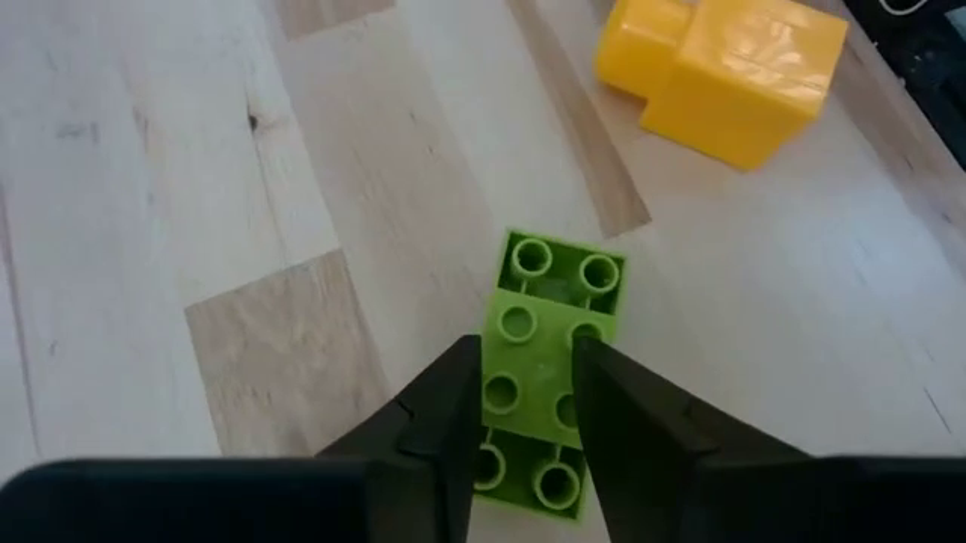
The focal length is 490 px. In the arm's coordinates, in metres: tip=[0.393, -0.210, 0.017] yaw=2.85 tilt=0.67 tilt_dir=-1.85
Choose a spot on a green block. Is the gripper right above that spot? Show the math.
Green block: at (547, 355)
Spot straight below the gripper: (531, 361)
Error right in the image ≈ 0.003 m
Error up in the image ≈ 0.001 m
Image right, in the arm's axes = (cos(yaw), sin(yaw)) = (cos(2.85), sin(2.85)) = (-0.958, 0.287)
Image up, in the arm's axes = (-sin(yaw), cos(yaw)) = (-0.287, -0.958)
Move = error right · image right + error up · image up = 0.003 · (-0.958, 0.287) + 0.001 · (-0.287, -0.958) = (-0.003, 0.000) m
New position = tip + move = (0.393, -0.210) + (-0.003, 0.000) = (0.390, -0.210) m
Length of the move = √((-0.003)² + 0.000²) = 0.003 m
Lined up (within 0.02 m)? 0.003 < 0.02, so yes
